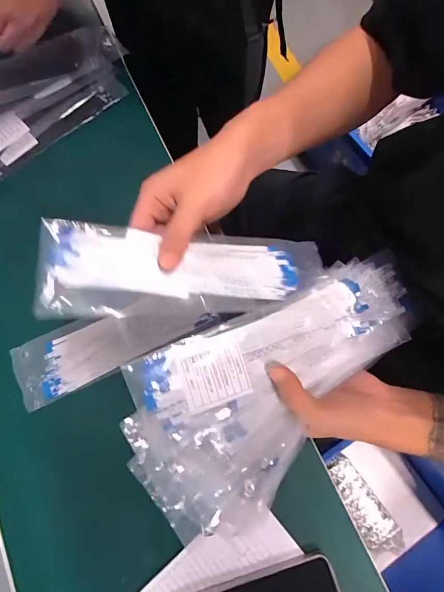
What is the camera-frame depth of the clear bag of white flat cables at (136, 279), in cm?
30.3
